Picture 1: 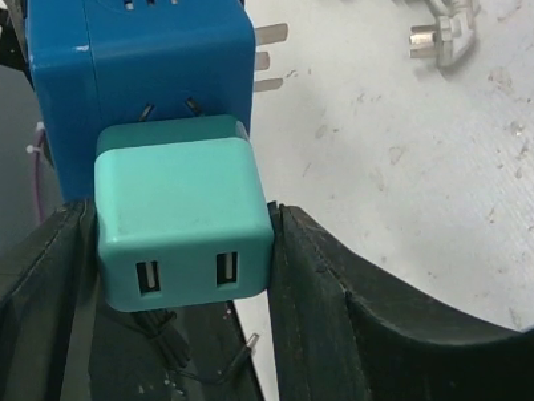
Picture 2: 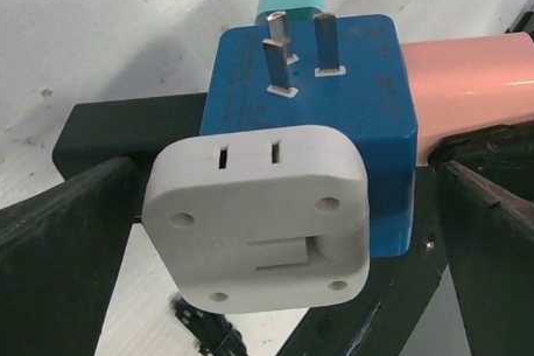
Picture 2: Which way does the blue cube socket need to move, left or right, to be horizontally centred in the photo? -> left
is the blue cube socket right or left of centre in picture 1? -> left
